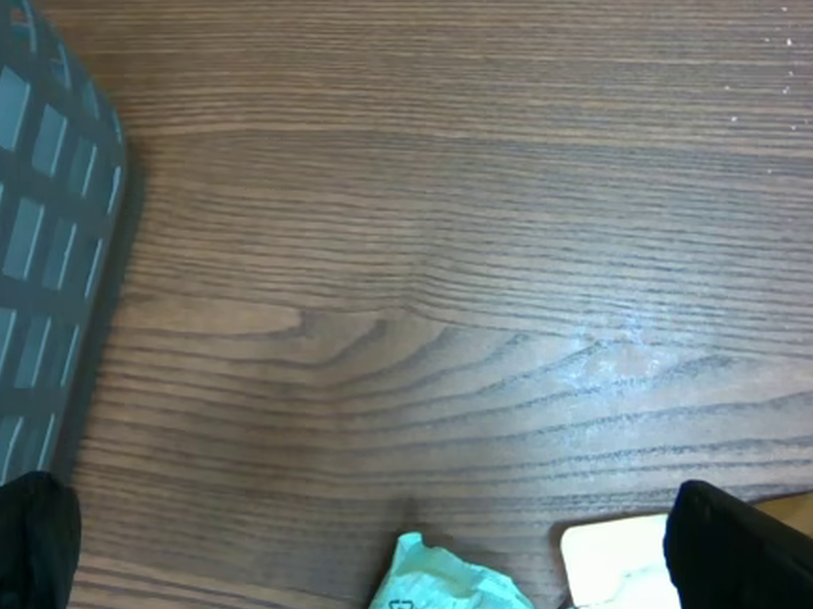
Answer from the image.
The camera sees the green packet at a depth of 234 mm.
In the left-right direction, the green packet is displaced from the claw by 30 mm right.
Going by the hand-eye camera, the hand must shift toward the green packet down.
